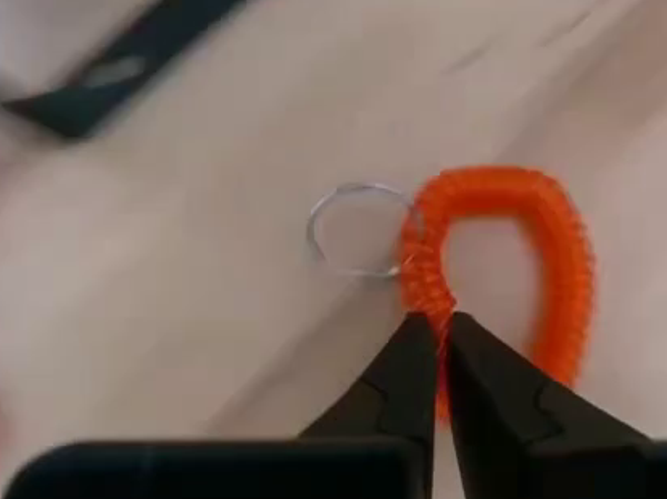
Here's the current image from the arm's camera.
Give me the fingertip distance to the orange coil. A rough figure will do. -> approximately 4 cm
